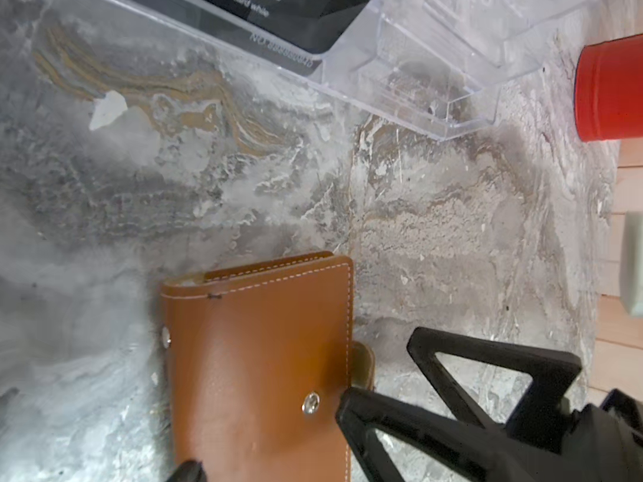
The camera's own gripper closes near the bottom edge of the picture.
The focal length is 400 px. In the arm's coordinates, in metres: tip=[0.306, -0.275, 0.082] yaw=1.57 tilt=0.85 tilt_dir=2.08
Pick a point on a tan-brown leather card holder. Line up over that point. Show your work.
Tan-brown leather card holder: pixel (259, 322)
Going straight down, the gripper lands at: (222, 402)
Gap right in the picture: about 0.014 m
Gap up in the picture: about 0.024 m
Picture right, in the arm's axes = (cos(yaw), sin(yaw)) = (cos(1.57), sin(1.57)) = (0.001, 1.000)
Picture up, in the arm's axes = (-sin(yaw), cos(yaw)) = (-1.000, 0.001)
Move = gap right * picture right + gap up * picture up = 0.014 * (0.001, 1.000) + 0.024 * (-1.000, 0.001) = (-0.024, 0.014) m
Goal = tip + move = (0.306, -0.275) + (-0.024, 0.014) = (0.282, -0.261) m
Length of the move = sqrt((-0.024)^2 + 0.014^2) = 0.028 m
Lined up already (within 0.02 m)? 0.028 >= 0.02, so no
